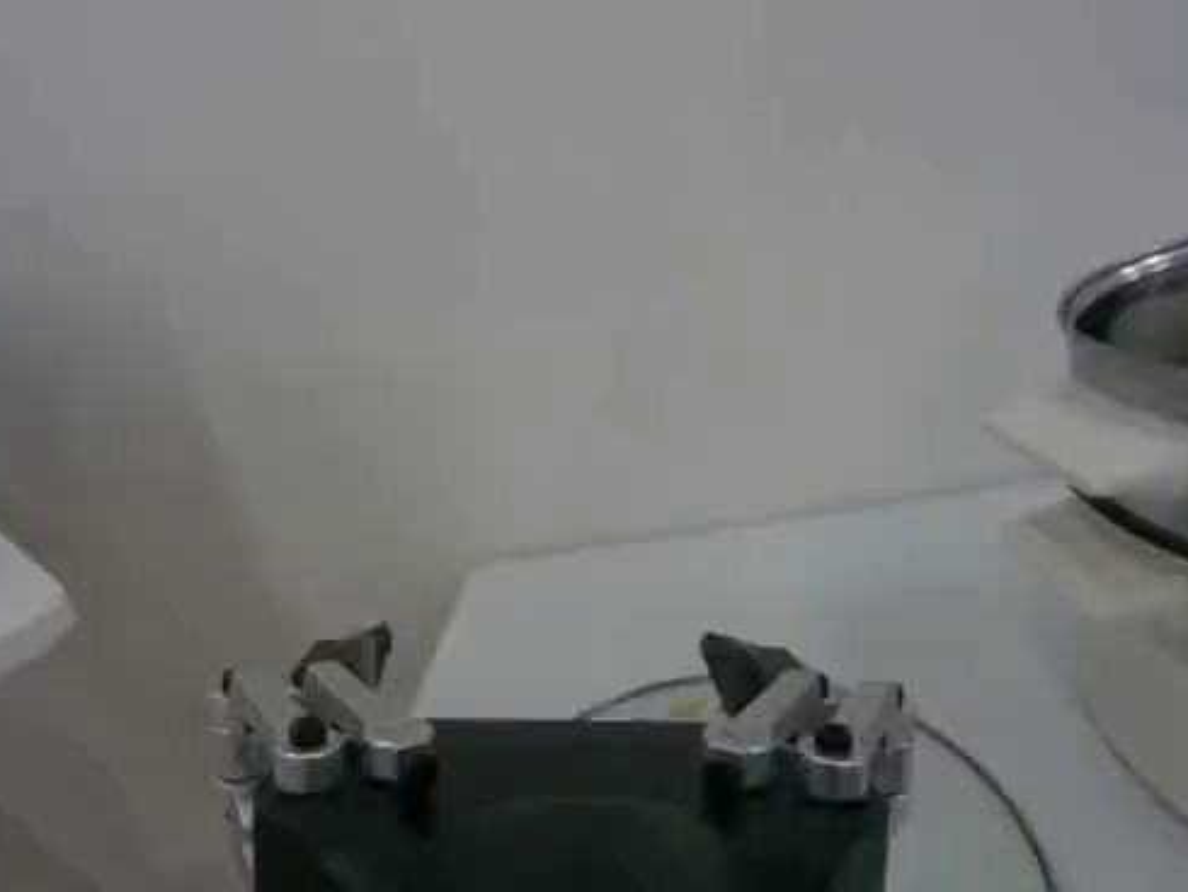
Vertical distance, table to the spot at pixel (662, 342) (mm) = 176
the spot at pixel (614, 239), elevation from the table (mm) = 268
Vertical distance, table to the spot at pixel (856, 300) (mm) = 176
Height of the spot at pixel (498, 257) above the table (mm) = 277
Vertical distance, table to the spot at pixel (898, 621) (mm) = 0
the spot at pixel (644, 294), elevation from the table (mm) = 219
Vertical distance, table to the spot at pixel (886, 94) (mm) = 320
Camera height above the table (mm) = 352
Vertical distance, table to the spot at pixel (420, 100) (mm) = 413
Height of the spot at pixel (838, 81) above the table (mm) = 337
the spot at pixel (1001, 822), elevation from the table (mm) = 0
